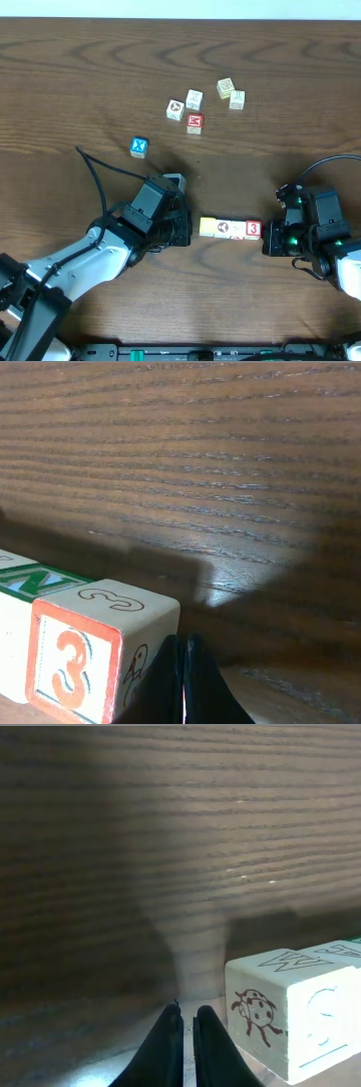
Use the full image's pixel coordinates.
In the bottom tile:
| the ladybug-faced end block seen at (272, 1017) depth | 9.3 centimeters. |
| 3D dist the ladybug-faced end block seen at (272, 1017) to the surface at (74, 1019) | 5.7 centimeters. |
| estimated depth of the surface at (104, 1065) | 9.9 centimeters. |
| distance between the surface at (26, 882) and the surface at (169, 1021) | 5.2 centimeters. |
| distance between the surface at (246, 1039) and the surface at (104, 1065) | 4.6 centimeters. |
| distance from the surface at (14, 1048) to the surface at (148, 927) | 4.9 centimeters. |
